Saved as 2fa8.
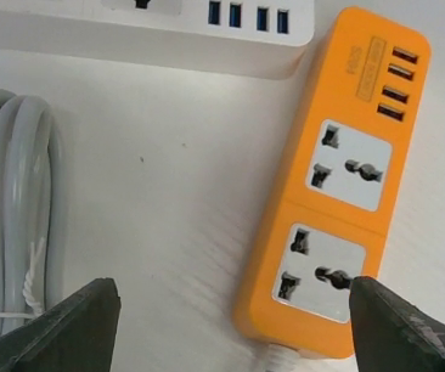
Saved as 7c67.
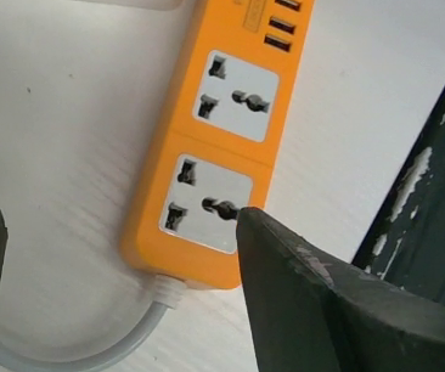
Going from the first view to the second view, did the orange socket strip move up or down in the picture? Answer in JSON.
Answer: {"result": "up"}
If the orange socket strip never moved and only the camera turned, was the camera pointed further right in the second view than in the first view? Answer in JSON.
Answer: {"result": "yes"}
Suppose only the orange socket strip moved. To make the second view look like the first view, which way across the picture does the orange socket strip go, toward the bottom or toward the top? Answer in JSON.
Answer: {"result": "toward the bottom"}
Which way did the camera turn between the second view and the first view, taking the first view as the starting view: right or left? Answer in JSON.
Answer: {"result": "right"}
